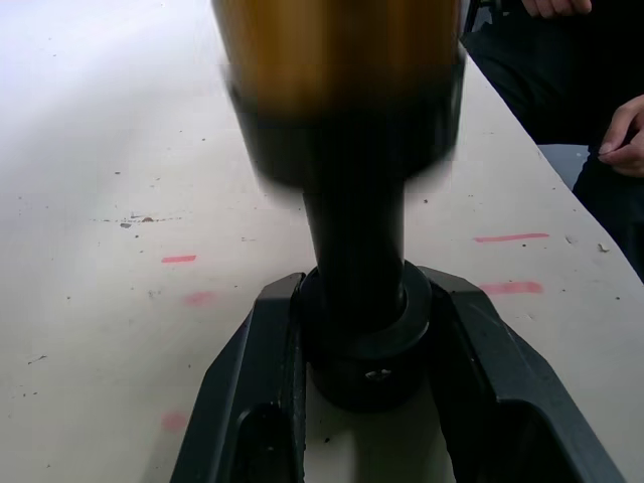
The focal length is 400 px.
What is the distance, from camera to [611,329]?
0.093 m

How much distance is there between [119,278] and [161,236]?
0.063ft

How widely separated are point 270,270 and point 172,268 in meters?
0.031

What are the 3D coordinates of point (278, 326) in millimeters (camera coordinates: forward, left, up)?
(70, 8, -15)

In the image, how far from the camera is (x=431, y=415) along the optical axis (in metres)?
0.084

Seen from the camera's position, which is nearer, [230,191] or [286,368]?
[286,368]

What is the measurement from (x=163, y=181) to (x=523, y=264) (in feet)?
0.431

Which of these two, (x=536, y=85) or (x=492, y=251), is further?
(x=536, y=85)

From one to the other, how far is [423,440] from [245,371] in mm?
43

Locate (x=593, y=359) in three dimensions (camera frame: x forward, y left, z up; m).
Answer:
(0.088, -0.061, -0.027)

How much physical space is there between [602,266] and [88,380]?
0.137 meters

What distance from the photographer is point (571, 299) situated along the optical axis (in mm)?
101

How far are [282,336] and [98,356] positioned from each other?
0.205 feet

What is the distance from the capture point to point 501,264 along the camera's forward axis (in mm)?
112

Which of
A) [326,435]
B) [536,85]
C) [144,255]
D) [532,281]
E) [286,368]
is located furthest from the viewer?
[536,85]

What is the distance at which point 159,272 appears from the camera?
0.396ft

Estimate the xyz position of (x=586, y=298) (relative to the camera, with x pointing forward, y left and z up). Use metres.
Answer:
(0.101, -0.067, -0.015)

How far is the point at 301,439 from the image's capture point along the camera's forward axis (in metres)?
0.073

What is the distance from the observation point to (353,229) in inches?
2.40

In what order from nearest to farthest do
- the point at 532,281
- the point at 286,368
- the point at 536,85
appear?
the point at 286,368 < the point at 532,281 < the point at 536,85

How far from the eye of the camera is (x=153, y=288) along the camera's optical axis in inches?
4.58

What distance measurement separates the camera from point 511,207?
128 millimetres

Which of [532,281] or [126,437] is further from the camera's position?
[532,281]
